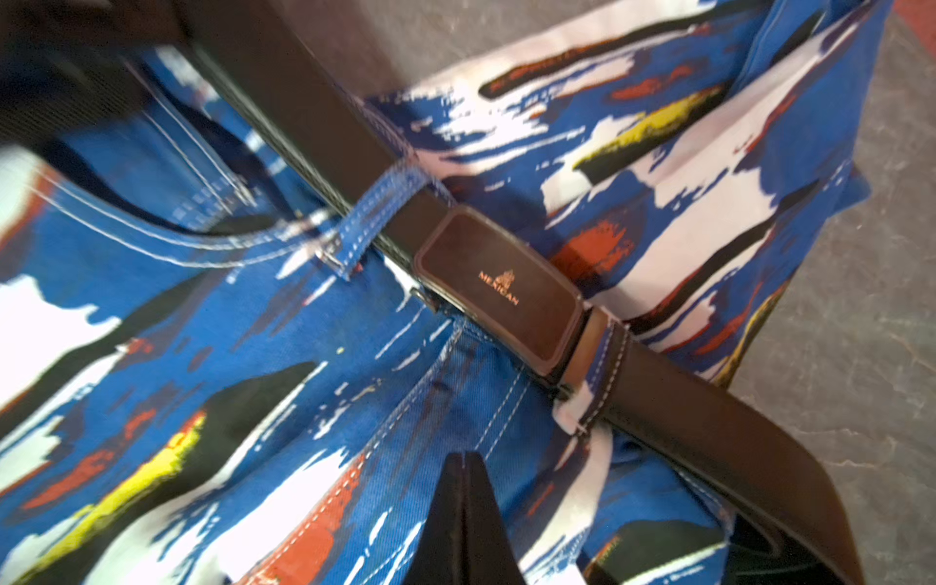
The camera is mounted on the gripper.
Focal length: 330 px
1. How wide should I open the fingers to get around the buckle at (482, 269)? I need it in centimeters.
4 cm
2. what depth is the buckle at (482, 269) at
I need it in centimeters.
13 cm
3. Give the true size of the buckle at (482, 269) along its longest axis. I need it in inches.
3 in
